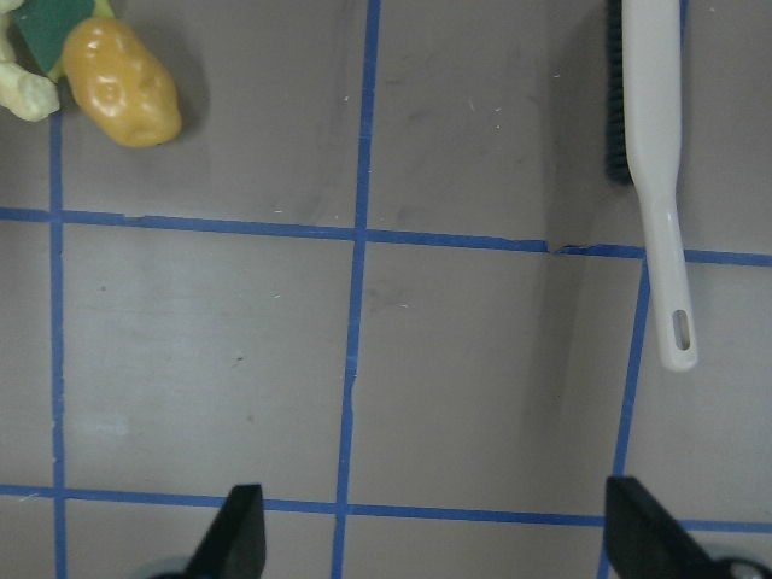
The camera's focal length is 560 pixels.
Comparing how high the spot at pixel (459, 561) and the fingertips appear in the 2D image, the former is lower.
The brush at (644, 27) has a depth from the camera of 38.3 cm.
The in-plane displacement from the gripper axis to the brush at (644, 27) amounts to 16.2 cm to the right and 21.5 cm up.
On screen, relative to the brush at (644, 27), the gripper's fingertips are lower.
